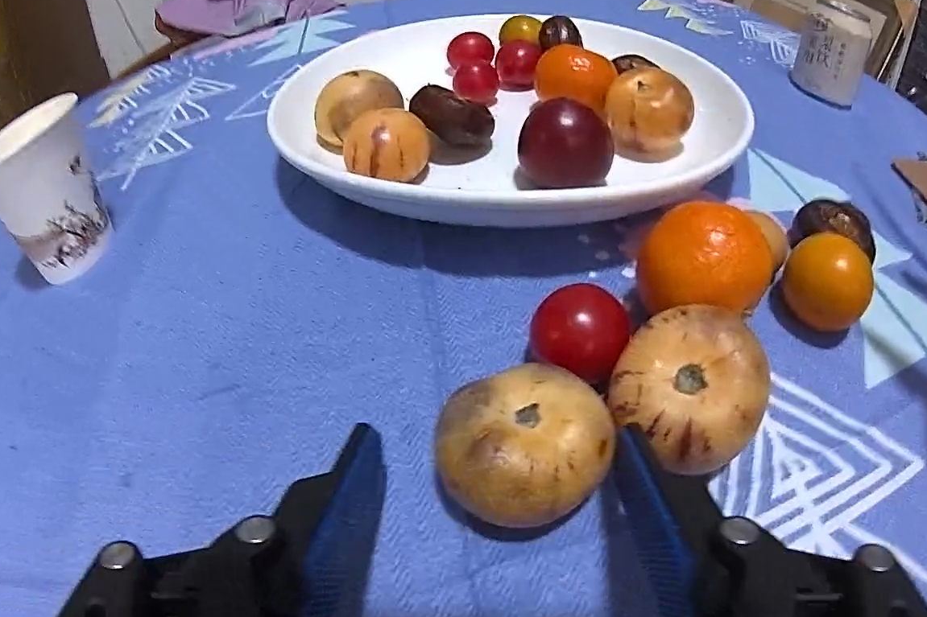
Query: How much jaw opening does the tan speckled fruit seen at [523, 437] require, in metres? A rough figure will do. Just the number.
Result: 0.04
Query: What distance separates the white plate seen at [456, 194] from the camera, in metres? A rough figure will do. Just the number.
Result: 0.16
